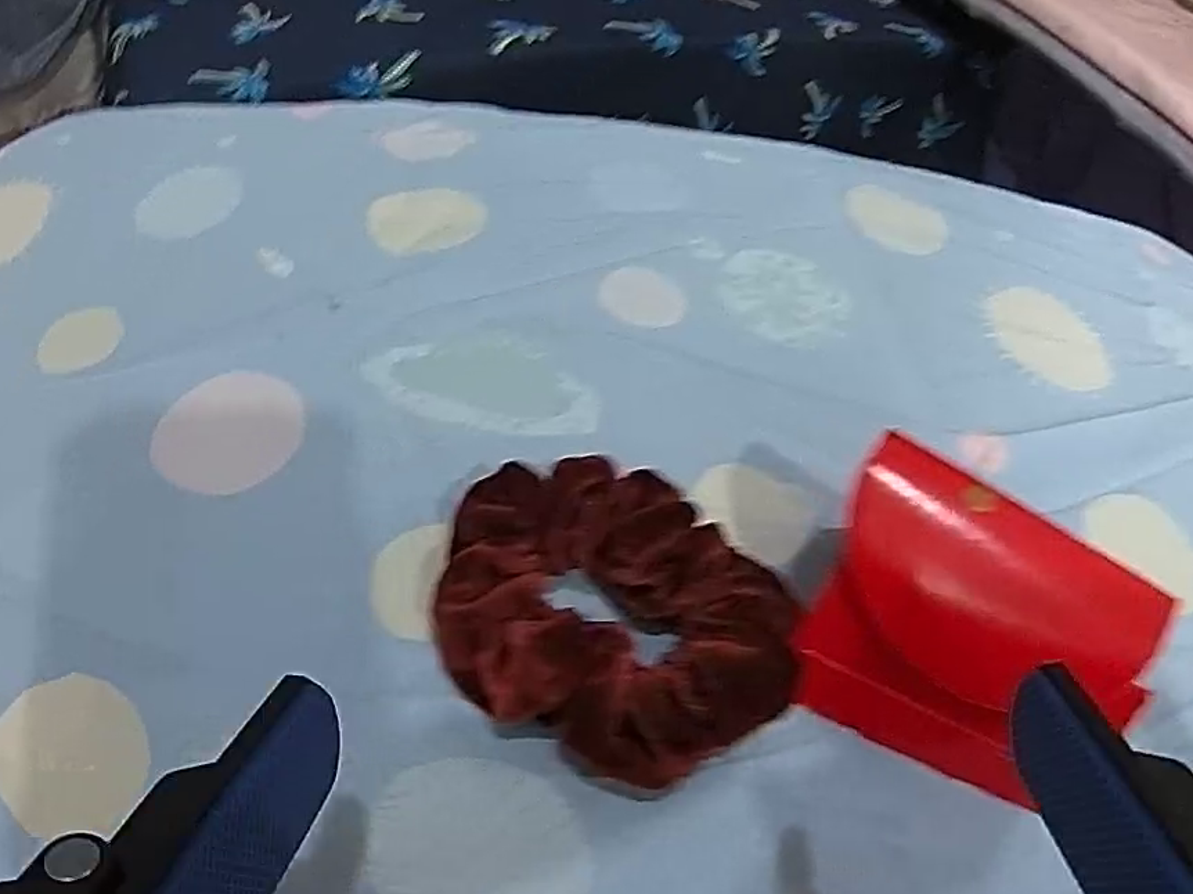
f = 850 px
- Is the dark red scrunchie near (522,656) more than 0.2 metres in width? (Y/N)
= N
- What's the distance from my viewpoint to the blue spotted cloth near (699,13) (m)? No need to be exact. Just the number.
= 0.56
- distance camera the dark red scrunchie near (522,656)
Answer in m. No need to be exact. Just the number.
= 0.17
- Need depth of the red paper near (952,594) from the camera. Answer in m. No need to be exact. Just the number.
= 0.19
- Distance from the dark red scrunchie near (522,656) to the red paper near (952,594) (m)? No need to be exact. Just the number.
= 0.10
